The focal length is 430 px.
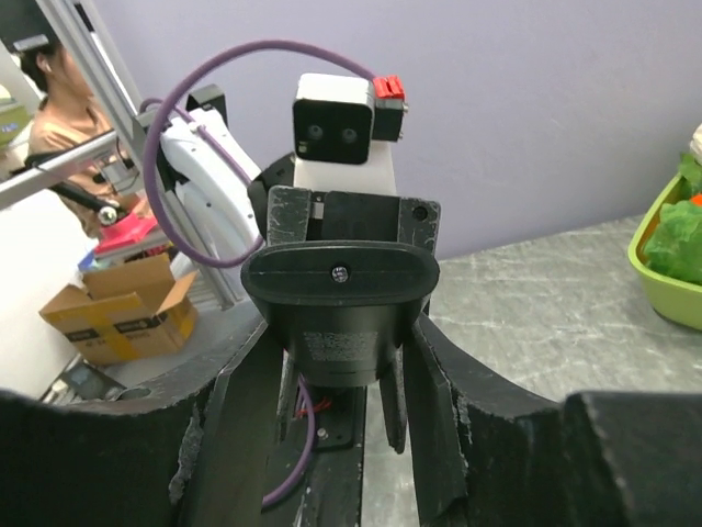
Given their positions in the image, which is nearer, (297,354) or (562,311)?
(297,354)

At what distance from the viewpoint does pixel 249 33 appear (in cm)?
62.7

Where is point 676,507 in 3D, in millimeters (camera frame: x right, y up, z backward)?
(21, -16, -29)

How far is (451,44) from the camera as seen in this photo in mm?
623

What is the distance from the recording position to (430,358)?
0.094m

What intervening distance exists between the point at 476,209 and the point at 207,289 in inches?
22.13

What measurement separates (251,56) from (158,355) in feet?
1.743

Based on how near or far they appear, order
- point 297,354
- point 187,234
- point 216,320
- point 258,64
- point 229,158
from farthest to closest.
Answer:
point 216,320 → point 187,234 → point 258,64 → point 229,158 → point 297,354

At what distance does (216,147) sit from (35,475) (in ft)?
1.392

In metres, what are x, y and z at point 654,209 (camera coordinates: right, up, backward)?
(0.389, 0.068, -0.563)

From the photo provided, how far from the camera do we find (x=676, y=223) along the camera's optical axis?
1.435 feet

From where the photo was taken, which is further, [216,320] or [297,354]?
[216,320]

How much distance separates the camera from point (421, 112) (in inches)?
26.54

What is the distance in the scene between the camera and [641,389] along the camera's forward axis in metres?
0.447

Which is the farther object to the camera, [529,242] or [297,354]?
[529,242]

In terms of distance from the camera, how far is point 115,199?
51.43 inches

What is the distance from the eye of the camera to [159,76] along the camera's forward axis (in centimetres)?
66.5

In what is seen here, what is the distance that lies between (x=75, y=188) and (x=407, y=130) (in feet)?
3.407

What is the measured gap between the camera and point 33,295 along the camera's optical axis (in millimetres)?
1362

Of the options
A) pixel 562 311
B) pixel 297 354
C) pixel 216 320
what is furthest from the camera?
pixel 216 320

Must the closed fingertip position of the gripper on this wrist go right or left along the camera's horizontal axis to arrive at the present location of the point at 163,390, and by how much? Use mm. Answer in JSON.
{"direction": "left", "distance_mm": 29}

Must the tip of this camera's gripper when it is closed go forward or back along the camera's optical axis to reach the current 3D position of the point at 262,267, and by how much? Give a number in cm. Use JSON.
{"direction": "back", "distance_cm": 5.5}

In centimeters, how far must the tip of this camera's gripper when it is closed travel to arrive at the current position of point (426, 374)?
6.7

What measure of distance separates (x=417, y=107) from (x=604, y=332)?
0.415 meters

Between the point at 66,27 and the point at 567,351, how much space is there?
76.8 centimetres

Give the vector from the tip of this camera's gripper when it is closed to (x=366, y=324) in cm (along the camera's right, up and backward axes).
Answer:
(0.7, 0.4, 5.1)

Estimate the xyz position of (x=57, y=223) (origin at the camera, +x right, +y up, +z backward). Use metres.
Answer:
(-1.077, 0.134, -1.526)
